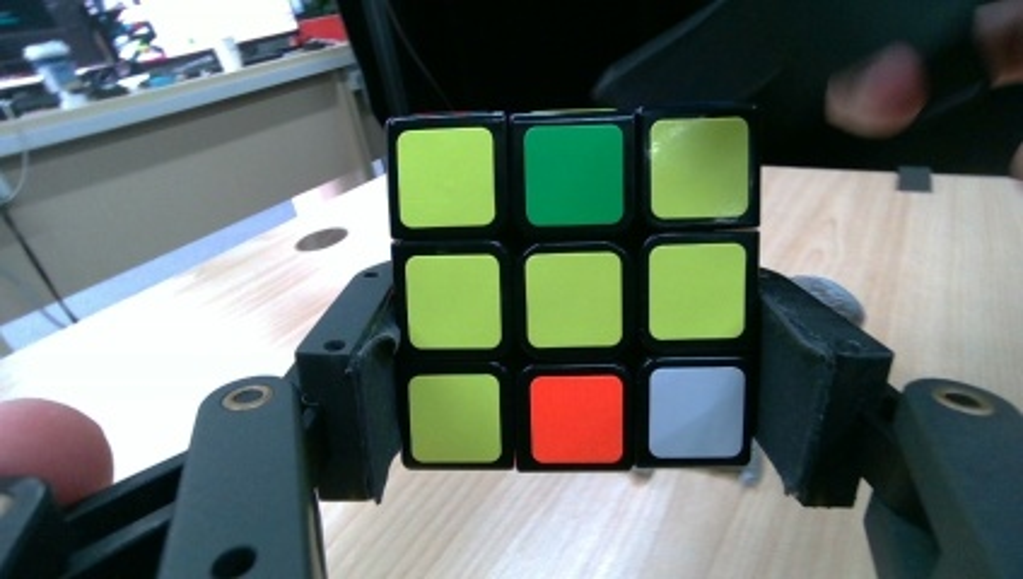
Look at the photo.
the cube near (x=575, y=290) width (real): 5.9 centimeters
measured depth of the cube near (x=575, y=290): 8.5 centimeters
